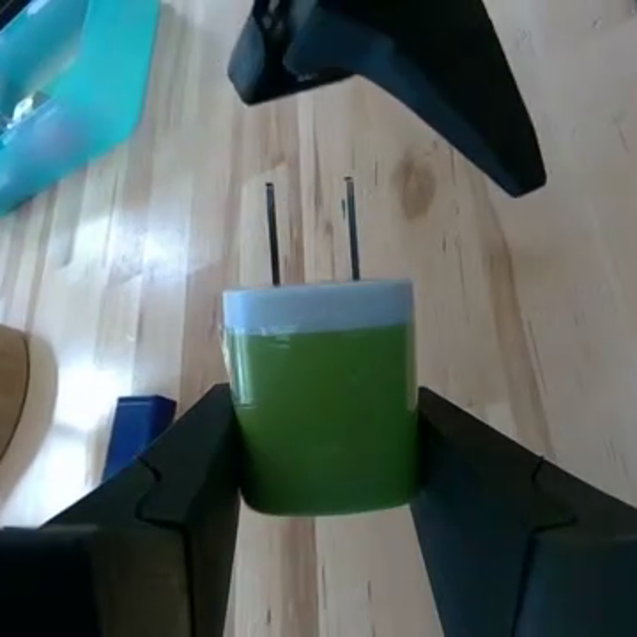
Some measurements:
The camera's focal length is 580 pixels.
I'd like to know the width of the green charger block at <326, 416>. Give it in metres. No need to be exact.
0.03 m.
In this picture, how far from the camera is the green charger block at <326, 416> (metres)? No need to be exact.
0.08 m.
